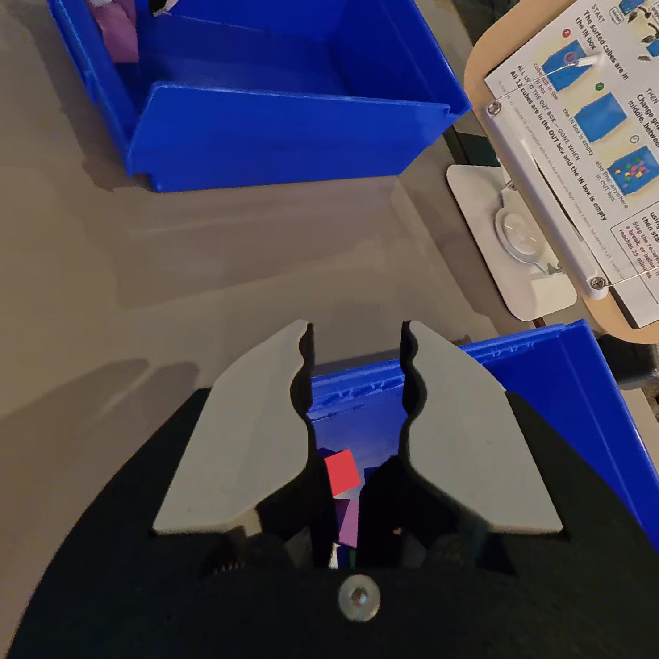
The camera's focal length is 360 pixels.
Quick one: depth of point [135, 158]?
24.9cm.

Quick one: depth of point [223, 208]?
31.4cm.

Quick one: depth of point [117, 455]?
22.0cm.

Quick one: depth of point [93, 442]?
21.8cm.

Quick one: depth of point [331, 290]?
32.7cm.

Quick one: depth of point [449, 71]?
35.1cm.

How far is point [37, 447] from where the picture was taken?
20.8cm.

